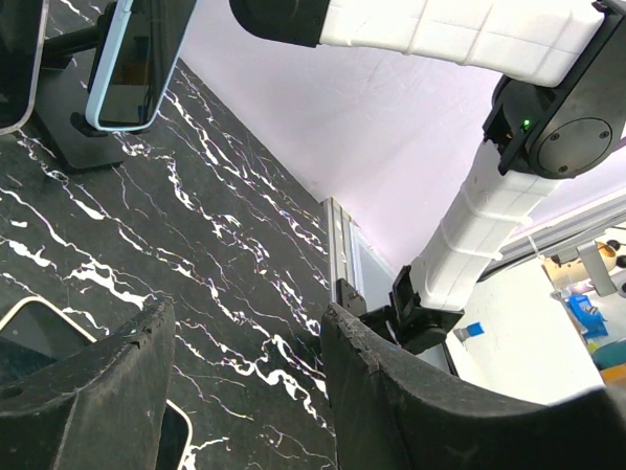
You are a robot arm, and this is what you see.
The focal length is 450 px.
The light-blue phone at column 133, row 68 lies roughly 0.261 meters from the fingertips.
The fingertips would draw even with the black stand at column 87, row 149 after a forward move of 0.234 meters.
The lateral offset of the black stand at column 87, row 149 from the gripper fingertips is 0.140 meters left.
